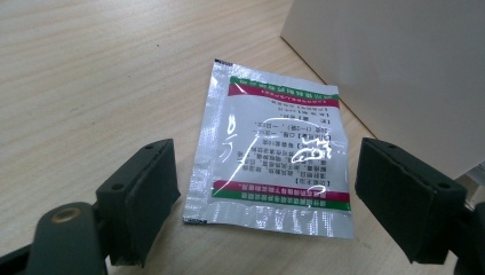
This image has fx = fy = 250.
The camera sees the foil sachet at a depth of 4.4 in.
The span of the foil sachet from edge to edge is 2.7 in.
